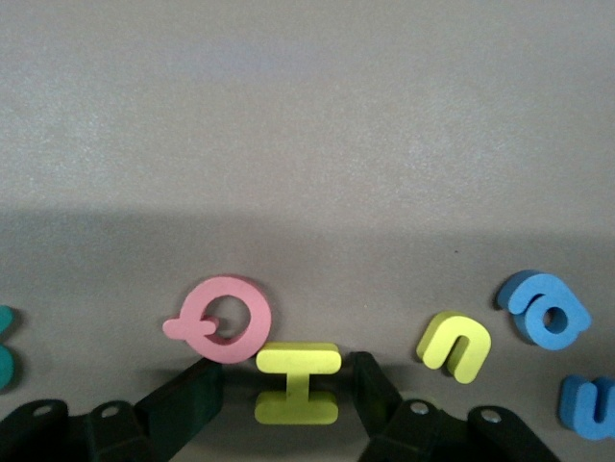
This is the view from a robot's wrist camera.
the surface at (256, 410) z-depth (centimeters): 13.8
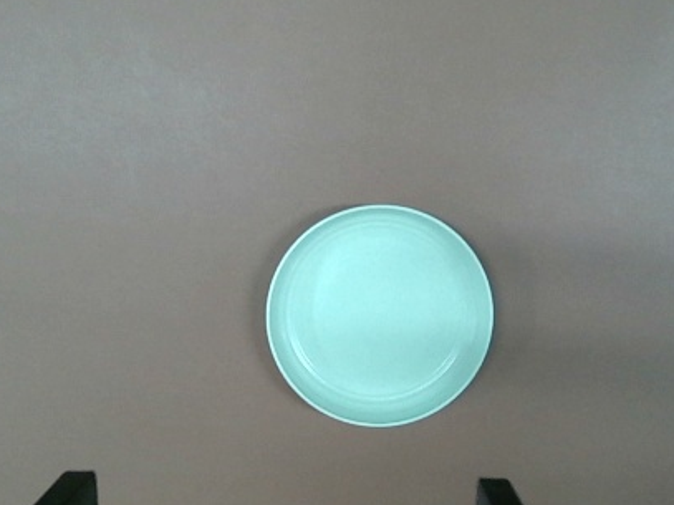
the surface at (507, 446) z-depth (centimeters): 60.9
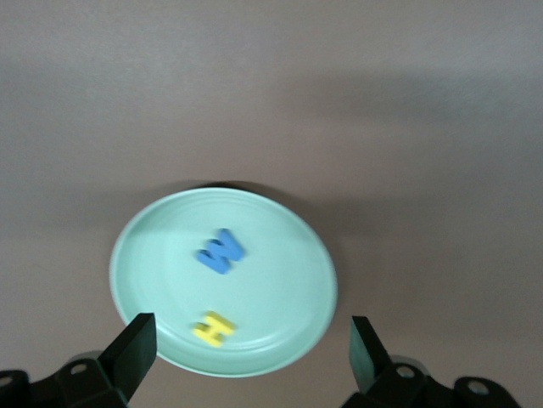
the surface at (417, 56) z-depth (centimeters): 24.6
